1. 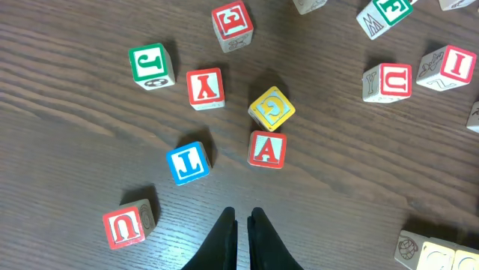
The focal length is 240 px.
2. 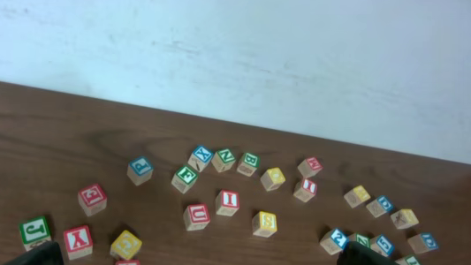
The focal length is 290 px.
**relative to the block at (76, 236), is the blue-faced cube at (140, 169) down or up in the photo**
up

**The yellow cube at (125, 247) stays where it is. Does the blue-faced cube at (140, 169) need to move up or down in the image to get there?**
down

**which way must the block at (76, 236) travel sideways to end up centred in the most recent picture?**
right

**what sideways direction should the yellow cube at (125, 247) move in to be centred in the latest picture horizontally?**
right

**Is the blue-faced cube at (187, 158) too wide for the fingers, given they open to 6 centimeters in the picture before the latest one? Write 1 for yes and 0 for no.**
0

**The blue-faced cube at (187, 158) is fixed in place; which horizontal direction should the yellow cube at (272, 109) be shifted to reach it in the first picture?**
left

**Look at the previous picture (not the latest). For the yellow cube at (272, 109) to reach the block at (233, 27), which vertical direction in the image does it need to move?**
up

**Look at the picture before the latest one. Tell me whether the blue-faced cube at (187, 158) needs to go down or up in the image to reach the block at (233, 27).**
up

